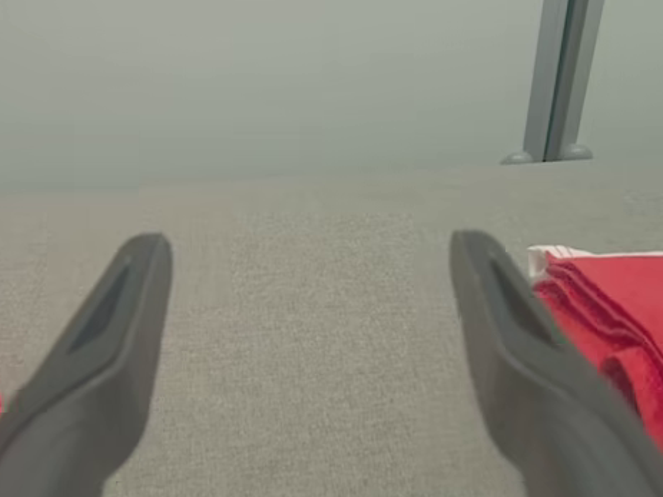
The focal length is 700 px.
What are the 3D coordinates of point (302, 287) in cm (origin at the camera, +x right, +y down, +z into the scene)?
(-1.5, 2.0, 37.1)

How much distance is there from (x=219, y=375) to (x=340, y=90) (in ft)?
1.60

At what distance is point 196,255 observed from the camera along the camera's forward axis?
1.330 ft

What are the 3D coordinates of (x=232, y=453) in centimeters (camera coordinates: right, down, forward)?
(-3.8, 8.0, 27.8)

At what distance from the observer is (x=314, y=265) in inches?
15.30

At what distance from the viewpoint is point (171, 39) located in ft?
2.25

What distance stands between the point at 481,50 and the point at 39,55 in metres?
0.45

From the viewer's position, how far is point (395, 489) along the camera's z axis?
26.4 cm

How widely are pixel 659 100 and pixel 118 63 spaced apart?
61.1 centimetres

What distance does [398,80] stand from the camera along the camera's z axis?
74.8cm

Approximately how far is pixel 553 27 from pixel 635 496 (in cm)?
76.3

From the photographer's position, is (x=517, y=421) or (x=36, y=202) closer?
(x=517, y=421)

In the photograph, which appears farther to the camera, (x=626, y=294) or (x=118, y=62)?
(x=118, y=62)

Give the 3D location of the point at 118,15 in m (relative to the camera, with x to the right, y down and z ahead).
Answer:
(-0.206, -0.226, 0.665)

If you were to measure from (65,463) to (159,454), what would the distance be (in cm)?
22.1

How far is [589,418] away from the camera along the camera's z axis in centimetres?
7.2

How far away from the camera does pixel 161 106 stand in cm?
72.2

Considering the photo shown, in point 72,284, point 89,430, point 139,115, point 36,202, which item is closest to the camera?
point 89,430

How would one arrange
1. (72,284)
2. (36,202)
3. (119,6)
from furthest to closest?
(119,6) > (36,202) > (72,284)

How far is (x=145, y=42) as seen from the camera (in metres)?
0.68

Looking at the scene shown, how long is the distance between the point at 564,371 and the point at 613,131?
832 mm

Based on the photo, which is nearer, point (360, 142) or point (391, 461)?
point (391, 461)

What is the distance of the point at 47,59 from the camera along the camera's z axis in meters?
0.68
